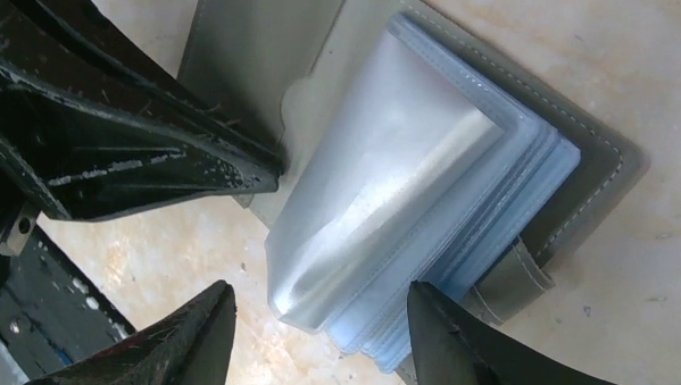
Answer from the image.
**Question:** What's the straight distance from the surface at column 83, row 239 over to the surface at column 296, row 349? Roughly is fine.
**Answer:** The vector from the surface at column 83, row 239 to the surface at column 296, row 349 has a length of 17 centimetres.

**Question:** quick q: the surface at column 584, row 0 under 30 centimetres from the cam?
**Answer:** Yep.

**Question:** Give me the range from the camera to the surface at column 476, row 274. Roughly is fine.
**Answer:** Relative to the camera, the surface at column 476, row 274 sits at a depth of 14 centimetres.

